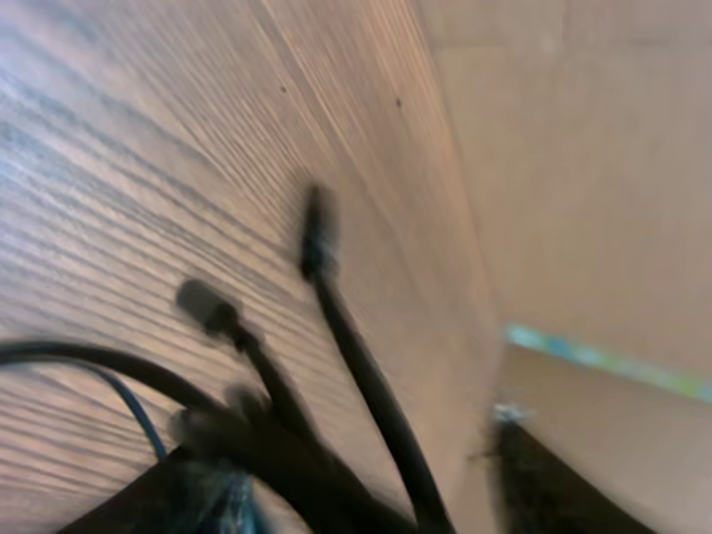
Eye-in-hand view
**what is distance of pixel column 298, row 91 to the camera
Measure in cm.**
31.9 cm.

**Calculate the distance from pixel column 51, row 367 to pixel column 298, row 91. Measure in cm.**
21.4 cm.

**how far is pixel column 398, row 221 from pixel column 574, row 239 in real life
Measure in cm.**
29.3 cm.

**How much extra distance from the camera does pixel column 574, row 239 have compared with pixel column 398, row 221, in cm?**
15.3 cm.

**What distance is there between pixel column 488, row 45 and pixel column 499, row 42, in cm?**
1.1 cm.

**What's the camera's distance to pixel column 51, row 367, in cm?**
22.0 cm.

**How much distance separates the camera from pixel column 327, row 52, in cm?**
33.4 cm.

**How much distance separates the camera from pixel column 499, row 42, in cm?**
42.4 cm.

